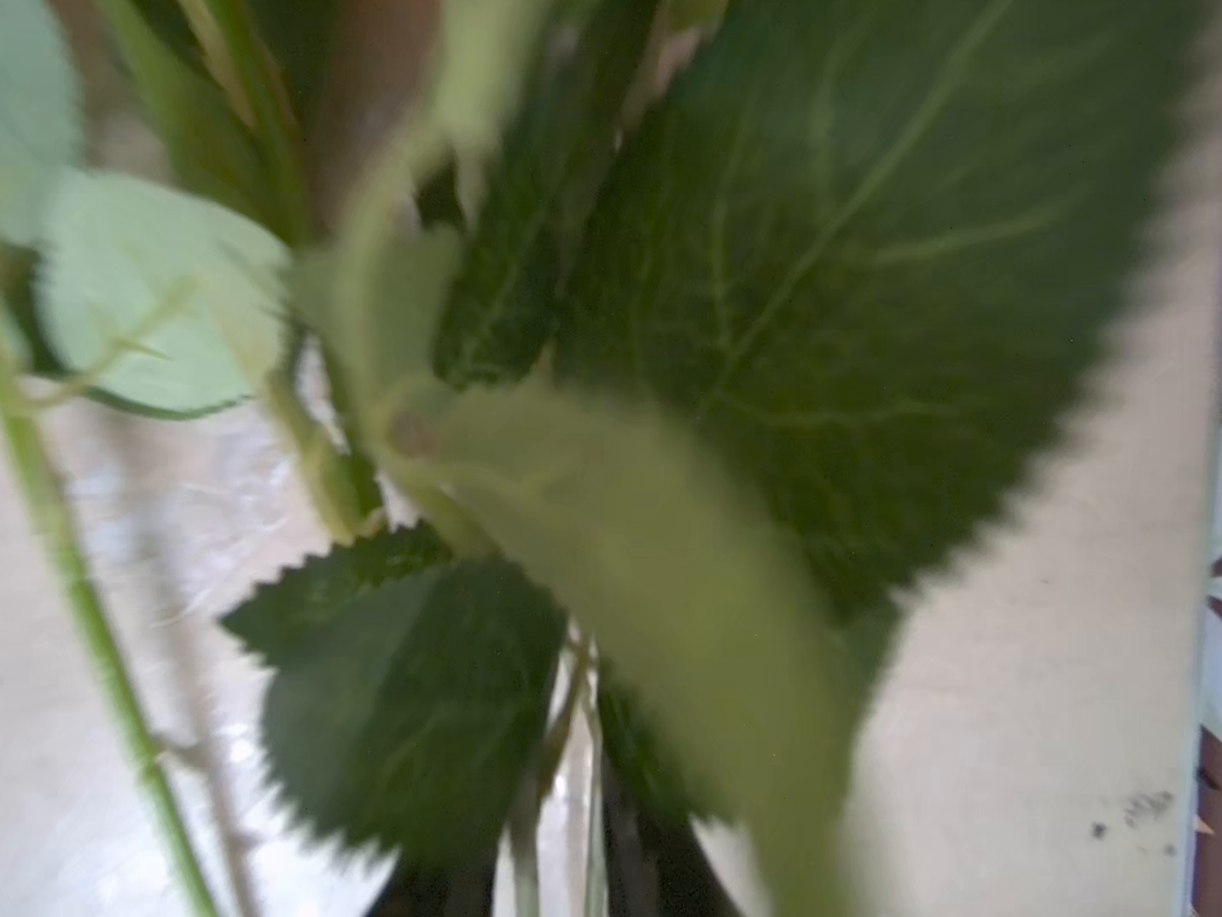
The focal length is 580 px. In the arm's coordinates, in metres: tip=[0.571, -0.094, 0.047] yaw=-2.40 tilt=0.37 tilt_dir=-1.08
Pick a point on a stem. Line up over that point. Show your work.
Stem: at (46, 516)
Going straight down, the gripper lands at: (536, 639)
Error right in the image ≈ -0.097 m
Error up in the image ≈ 0.028 m
Image right, in the arm's axes = (cos(yaw), sin(yaw)) = (cos(-2.40), sin(-2.40)) = (-0.737, -0.675)
Image up, in the arm's axes = (-sin(yaw), cos(yaw)) = (0.675, -0.737)
Move = error right · image right + error up · image up = -0.097 · (-0.737, -0.675) + 0.028 · (0.675, -0.737) = (0.090, 0.045) m
Target = tip + move = (0.571, -0.094) + (0.090, 0.045) = (0.661, -0.049) m
Length of the move = √(0.090² + 0.045²) = 0.101 m
Lined up before the move (within 0.02 m)? 0.101 ≥ 0.02, so no
